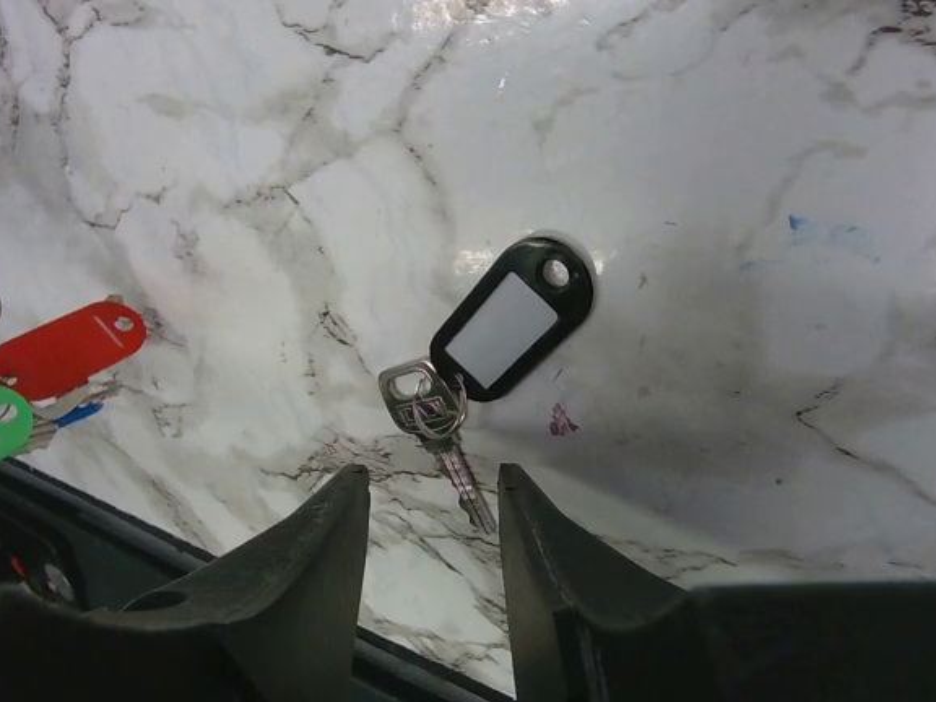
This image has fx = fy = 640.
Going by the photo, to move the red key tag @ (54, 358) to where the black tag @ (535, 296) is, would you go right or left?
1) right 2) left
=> 1
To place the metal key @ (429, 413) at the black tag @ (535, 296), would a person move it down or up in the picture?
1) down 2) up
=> 2
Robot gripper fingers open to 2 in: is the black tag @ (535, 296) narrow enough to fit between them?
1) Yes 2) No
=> 1
